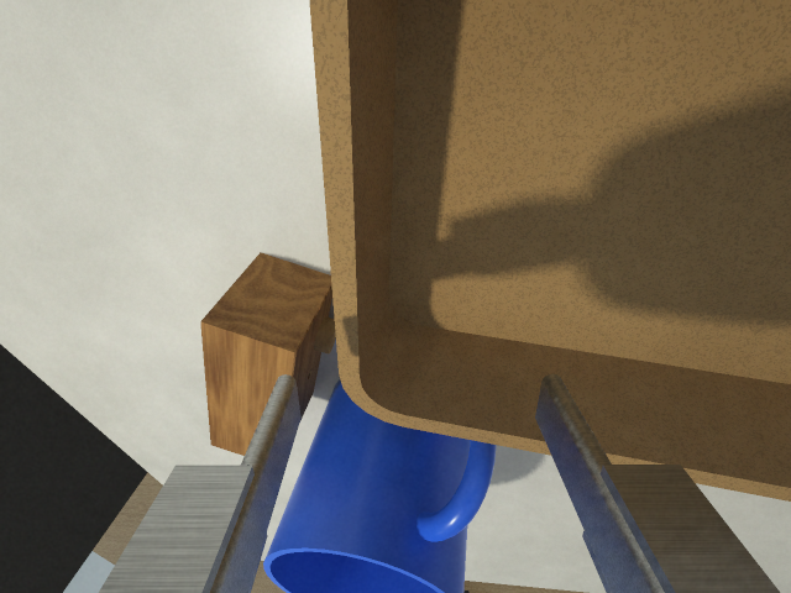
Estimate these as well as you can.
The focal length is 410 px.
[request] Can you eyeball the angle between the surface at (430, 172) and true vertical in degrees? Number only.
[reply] 90
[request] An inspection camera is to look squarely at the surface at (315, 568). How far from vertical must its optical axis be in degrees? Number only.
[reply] 90
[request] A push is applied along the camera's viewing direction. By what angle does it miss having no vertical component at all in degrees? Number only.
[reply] 51
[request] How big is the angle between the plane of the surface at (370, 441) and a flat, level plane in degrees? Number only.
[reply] 90
